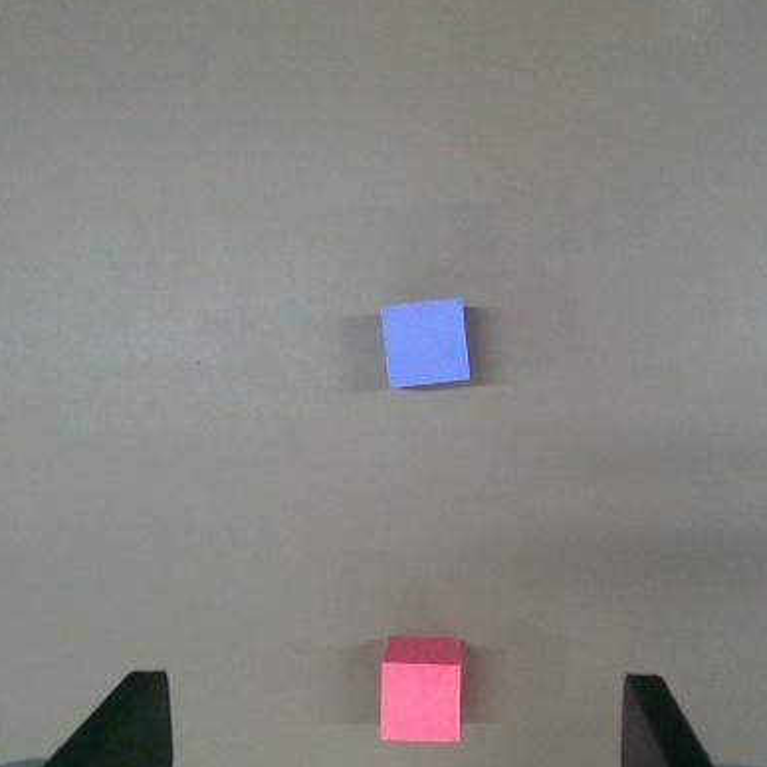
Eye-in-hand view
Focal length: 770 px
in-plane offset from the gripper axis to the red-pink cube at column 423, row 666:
Left 0.3 inches; down 6.1 inches.
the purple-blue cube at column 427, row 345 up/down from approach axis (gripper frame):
Up 3.4 inches.
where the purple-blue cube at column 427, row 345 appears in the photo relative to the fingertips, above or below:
Above.
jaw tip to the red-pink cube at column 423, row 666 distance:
17.1 inches.
